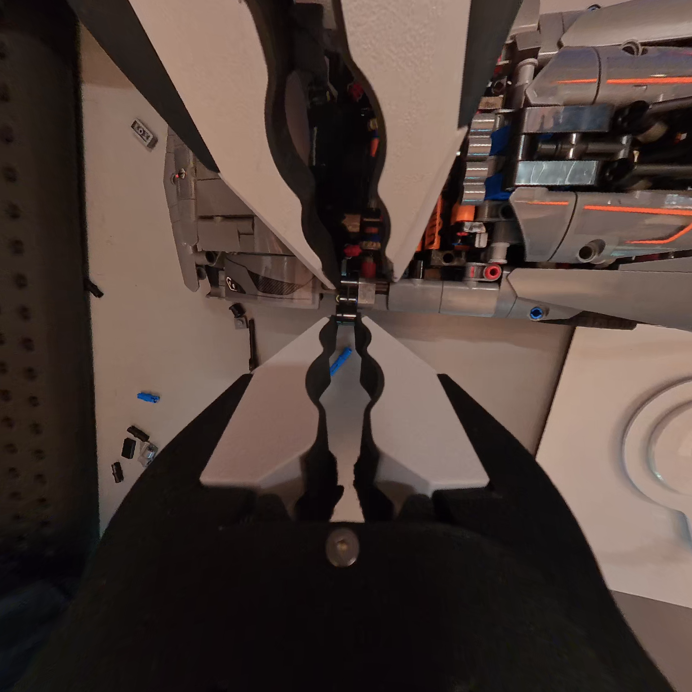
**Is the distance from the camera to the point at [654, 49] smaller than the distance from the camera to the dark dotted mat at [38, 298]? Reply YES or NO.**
YES.

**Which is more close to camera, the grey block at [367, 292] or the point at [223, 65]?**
point at [223, 65]

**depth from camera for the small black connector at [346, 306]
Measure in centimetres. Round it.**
14

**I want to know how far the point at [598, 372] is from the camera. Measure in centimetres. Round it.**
17

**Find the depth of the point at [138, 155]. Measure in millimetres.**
188

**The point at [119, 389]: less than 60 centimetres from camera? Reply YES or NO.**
YES.

